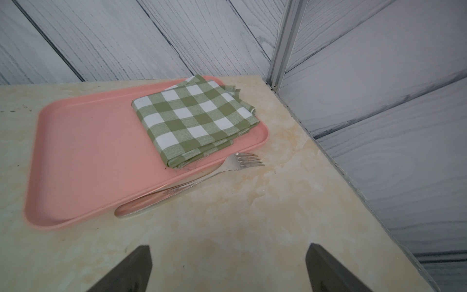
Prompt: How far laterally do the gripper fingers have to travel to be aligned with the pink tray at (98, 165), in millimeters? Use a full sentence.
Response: Lining my fingers up with the pink tray at (98, 165) takes a sideways move of 169 millimetres left.

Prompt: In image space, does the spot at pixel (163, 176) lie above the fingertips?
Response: Yes.

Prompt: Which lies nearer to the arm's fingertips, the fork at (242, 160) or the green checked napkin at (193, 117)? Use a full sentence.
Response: Of the fork at (242, 160) and the green checked napkin at (193, 117), the manipulator's fingertips sit nearer to the fork.

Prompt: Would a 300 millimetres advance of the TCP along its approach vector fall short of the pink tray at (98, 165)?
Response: No

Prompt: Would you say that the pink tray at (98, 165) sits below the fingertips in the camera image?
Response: No.

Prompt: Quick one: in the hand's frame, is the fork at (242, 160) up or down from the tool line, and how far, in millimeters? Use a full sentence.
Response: For the arm to point straight at the fork at (242, 160), its up/down shift in the gripper's frame is 20 millimetres down.

